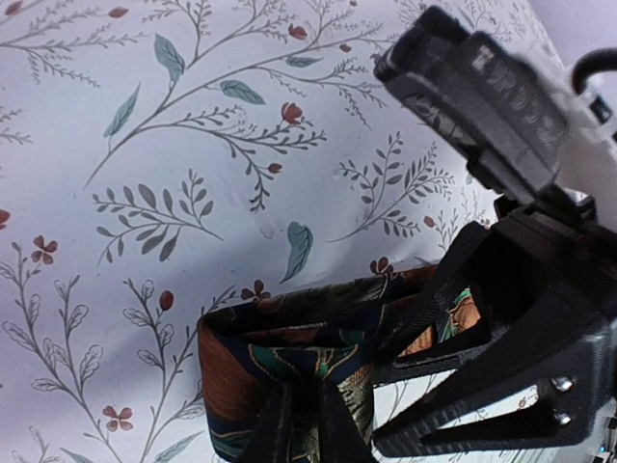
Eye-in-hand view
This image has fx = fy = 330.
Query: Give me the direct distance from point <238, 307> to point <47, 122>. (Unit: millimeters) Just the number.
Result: 116
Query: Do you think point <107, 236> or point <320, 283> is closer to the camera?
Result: point <107, 236>
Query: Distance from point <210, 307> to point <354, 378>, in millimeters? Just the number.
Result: 67
